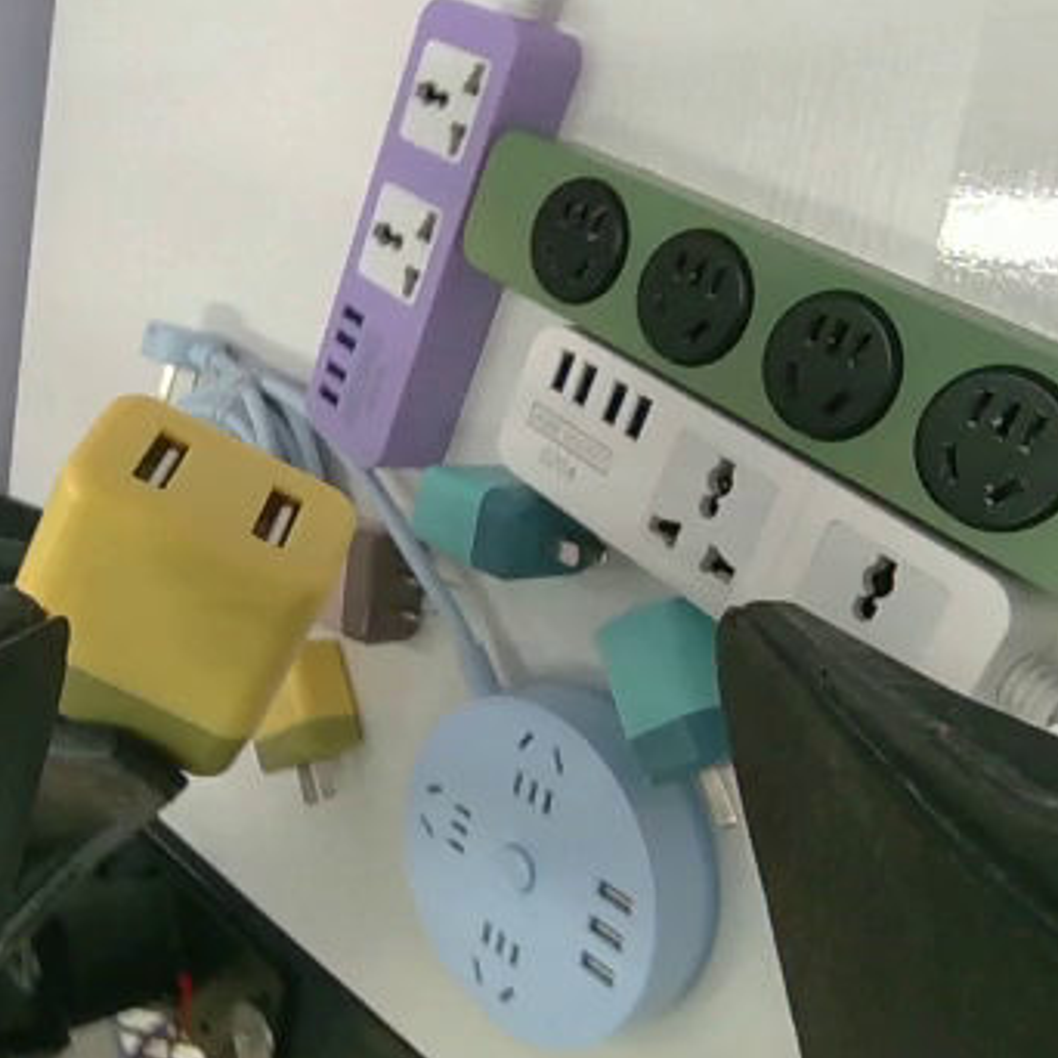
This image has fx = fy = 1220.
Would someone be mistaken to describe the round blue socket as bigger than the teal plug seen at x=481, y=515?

no

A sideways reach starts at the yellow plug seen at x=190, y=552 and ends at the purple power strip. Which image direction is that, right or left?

right

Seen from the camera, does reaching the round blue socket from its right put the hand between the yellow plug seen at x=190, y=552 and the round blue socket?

no

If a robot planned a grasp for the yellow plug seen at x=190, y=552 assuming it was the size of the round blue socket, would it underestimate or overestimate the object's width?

overestimate

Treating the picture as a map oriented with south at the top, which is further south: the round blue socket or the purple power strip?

the purple power strip

